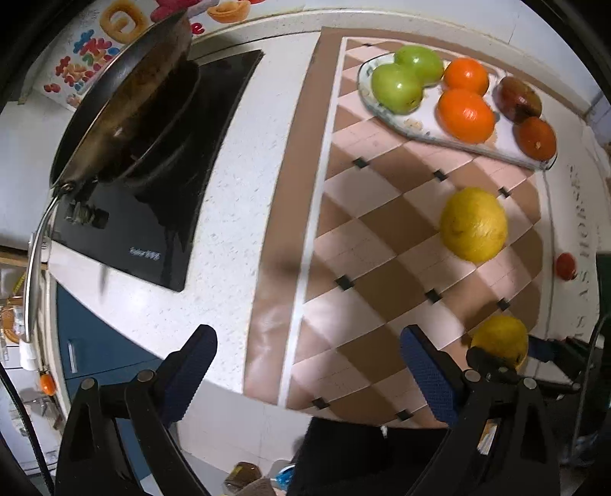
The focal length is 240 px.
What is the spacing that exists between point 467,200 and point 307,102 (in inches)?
8.35

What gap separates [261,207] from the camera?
23.2 cm

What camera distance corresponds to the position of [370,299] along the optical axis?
198 millimetres

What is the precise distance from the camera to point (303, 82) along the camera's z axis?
246mm

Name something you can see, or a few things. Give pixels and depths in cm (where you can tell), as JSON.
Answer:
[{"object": "black frying pan", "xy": [122, 95]}, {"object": "induction hob", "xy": [153, 214], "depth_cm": 26.2}, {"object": "blue cabinet", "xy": [99, 343]}, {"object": "fruit plate", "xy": [416, 126], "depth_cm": 19.7}]

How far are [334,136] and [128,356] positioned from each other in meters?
1.015

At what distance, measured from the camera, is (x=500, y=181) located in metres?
0.180

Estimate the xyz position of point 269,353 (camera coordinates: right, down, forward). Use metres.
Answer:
(-0.037, 0.091, 0.210)

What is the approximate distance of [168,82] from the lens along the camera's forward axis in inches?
6.73

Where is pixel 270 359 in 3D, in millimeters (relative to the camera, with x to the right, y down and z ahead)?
(-35, 97, 209)

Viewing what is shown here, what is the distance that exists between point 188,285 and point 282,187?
0.497 ft

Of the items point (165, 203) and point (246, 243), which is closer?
point (246, 243)

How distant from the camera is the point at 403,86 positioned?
163 mm

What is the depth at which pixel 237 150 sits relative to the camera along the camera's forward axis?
0.250 metres

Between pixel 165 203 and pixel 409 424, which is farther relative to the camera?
pixel 165 203

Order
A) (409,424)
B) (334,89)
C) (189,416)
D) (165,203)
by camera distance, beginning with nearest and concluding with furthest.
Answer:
(409,424), (334,89), (165,203), (189,416)

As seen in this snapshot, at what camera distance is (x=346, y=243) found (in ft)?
0.685

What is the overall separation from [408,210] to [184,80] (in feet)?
1.007
